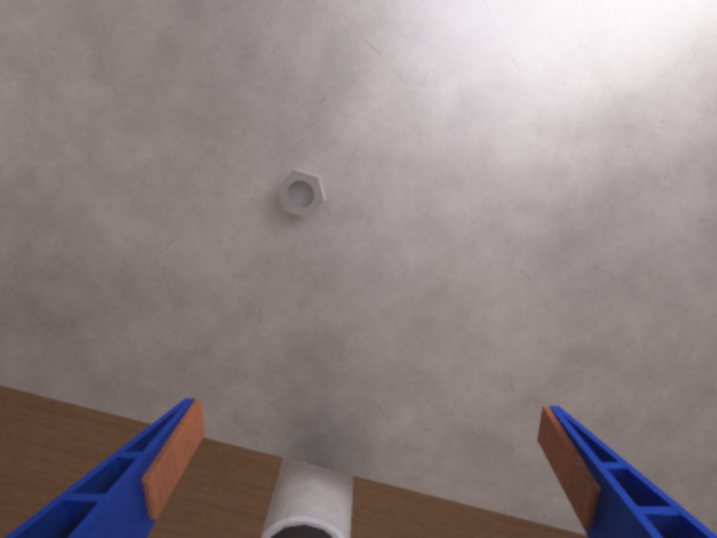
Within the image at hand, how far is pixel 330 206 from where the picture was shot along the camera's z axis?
344 mm

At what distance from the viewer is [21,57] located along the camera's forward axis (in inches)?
12.60

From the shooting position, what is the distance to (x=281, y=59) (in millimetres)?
314

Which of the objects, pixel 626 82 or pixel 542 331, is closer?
pixel 626 82

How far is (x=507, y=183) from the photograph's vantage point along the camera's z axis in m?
0.334

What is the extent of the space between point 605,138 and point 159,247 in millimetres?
364

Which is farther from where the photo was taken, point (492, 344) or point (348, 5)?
point (492, 344)

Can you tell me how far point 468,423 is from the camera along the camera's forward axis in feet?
1.303

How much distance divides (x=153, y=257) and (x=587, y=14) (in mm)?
379

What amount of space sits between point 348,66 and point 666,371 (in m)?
0.375

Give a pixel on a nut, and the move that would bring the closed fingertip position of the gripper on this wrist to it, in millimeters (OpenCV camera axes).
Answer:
(289, 198), offset (-57, -95, 214)

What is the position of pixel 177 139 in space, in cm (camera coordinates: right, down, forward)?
(-14.0, -9.9, 33.3)

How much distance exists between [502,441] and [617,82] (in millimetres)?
318

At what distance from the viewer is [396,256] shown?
354 millimetres

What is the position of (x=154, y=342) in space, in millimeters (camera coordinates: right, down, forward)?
(-181, 66, 383)

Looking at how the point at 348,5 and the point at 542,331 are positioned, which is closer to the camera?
the point at 348,5

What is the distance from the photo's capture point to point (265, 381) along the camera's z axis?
1.283 ft

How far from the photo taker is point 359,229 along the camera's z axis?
348 millimetres
